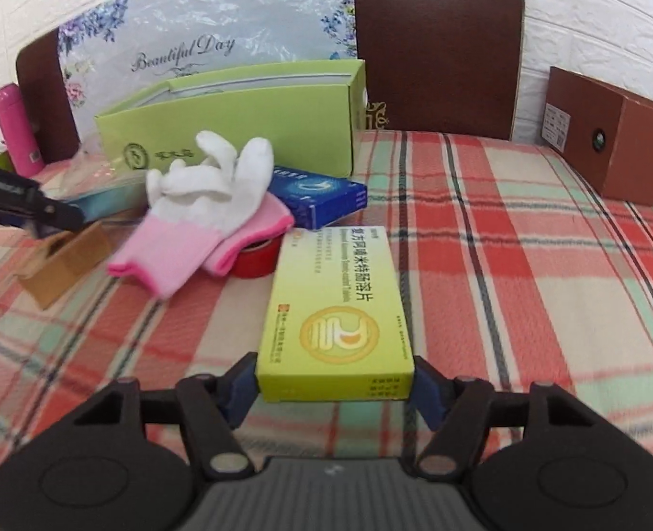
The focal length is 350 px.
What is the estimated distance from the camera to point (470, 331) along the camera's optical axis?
0.601 feet

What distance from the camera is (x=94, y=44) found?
386 mm

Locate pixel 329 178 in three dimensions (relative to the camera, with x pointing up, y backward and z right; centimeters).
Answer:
(6.2, -25.2, 0.2)

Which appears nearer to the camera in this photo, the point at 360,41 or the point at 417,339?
the point at 417,339

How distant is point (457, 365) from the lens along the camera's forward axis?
16.7cm

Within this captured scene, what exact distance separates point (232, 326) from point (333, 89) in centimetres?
19.6

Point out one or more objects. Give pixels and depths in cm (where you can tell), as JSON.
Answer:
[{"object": "blue box", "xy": [318, 193], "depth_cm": 23.2}, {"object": "flat yellow-green medicine box", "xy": [336, 313], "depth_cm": 15.1}, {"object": "pink bottle", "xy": [15, 127]}, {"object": "brown box", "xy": [628, 141]}, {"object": "small cardboard box", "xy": [68, 260], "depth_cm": 22.5}, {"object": "red tape roll", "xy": [255, 258], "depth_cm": 22.1}]

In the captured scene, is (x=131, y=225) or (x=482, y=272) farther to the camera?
(x=131, y=225)

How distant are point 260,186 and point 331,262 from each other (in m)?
0.08

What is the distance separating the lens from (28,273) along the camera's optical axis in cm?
19.7

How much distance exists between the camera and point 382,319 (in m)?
0.15

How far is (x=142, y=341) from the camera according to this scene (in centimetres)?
18.6

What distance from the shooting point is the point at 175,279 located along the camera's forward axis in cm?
19.9

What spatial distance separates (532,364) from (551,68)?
1.333 feet

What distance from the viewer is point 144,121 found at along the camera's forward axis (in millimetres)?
302

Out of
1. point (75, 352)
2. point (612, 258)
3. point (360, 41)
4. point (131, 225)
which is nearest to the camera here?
point (75, 352)

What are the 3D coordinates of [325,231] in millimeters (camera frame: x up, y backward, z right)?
(21, -224, 0)

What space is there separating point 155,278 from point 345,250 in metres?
0.12
